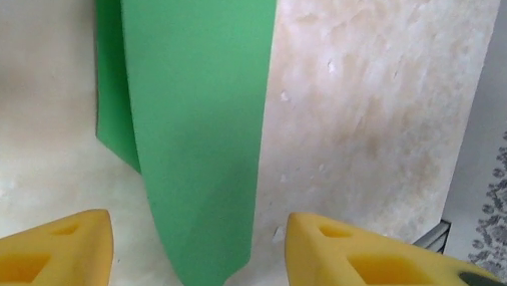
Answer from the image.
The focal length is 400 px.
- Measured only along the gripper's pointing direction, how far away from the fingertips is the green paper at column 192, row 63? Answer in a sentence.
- The fingertips would draw level with the green paper after a forward move of 8.6 cm.
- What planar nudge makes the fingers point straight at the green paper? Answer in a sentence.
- The end effector points straight at the green paper after shifting 0.3 cm left and 0.7 cm up.
